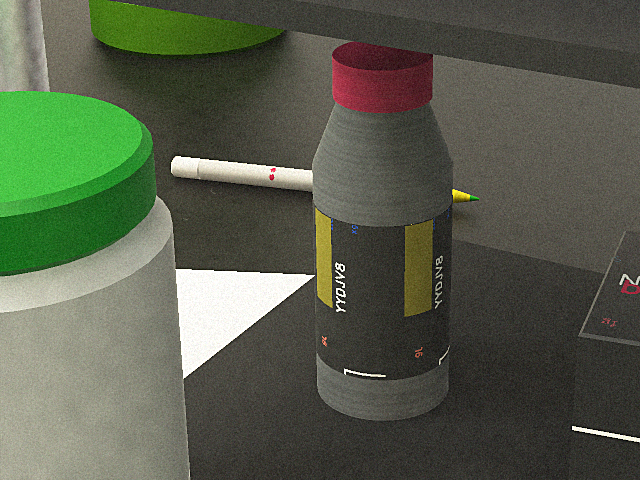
* **distance point column 109, row 479 to the bottle at column 382, row 238 (mm):** 161
* **measured depth of the bottle at column 382, row 238 (mm):** 437
* **point column 21, row 216 to point column 463, row 149 straight line (mm):** 439
* **camera range gap point column 425, row 120 over point column 109, row 479 (mm):** 139
* **3D distance between point column 175, row 319 and point column 339, row 390 (mm):** 167
